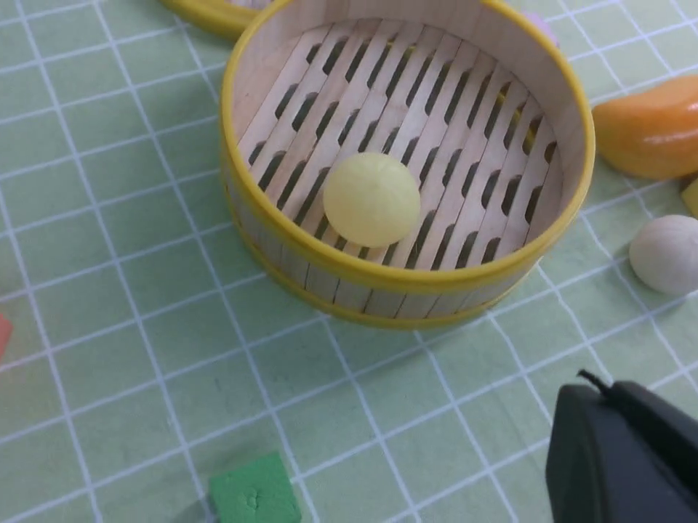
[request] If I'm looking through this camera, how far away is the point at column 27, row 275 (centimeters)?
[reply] 37.5 centimeters.
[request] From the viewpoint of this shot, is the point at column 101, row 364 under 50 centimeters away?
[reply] Yes.
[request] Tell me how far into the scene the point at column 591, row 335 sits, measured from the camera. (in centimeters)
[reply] 41.2 centimeters.
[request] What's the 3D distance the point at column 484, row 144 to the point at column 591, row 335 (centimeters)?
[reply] 14.1 centimeters.
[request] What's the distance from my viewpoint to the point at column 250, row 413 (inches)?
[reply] 14.0 inches.
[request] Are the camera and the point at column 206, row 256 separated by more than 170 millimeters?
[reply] Yes.
